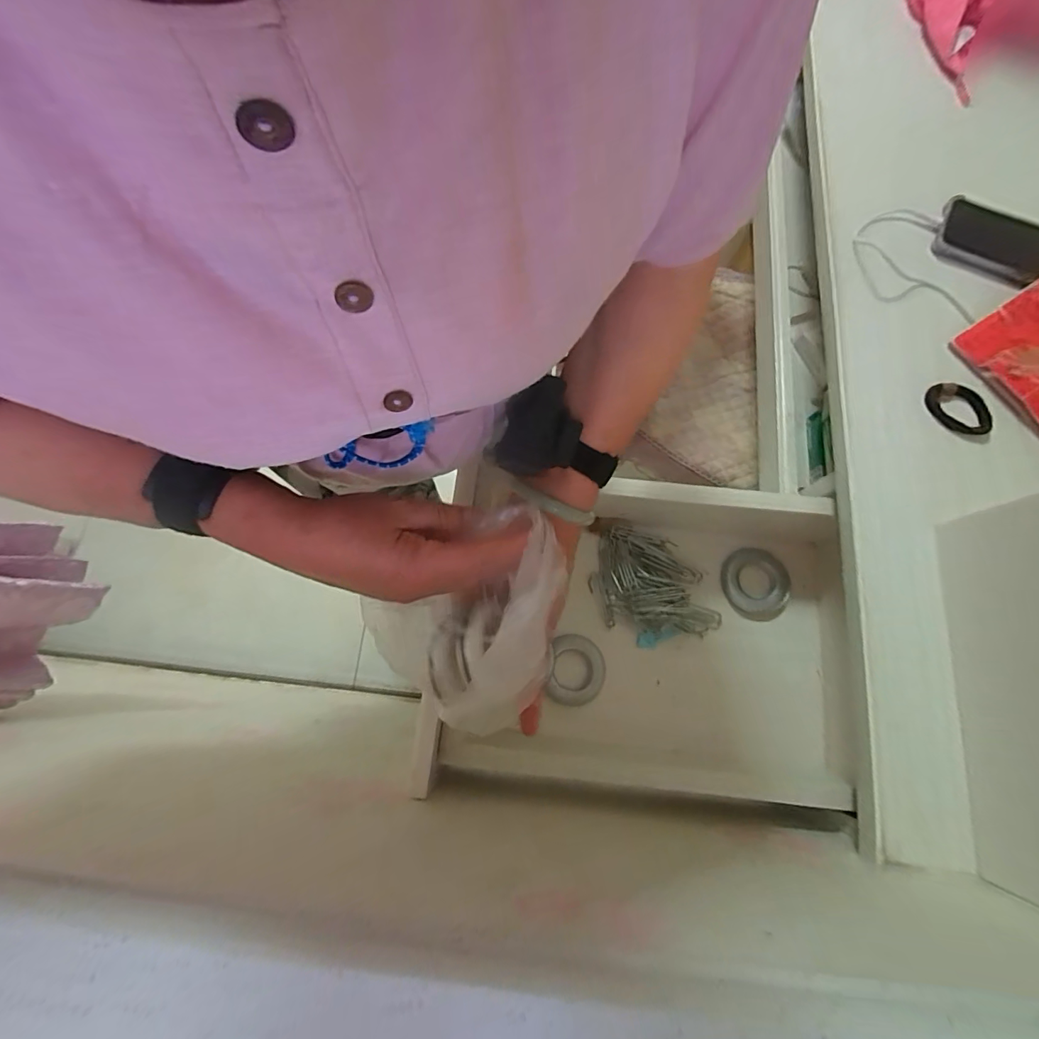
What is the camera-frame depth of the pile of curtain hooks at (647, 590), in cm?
57.2
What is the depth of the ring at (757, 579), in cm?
58.1
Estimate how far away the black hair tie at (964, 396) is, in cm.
47.9
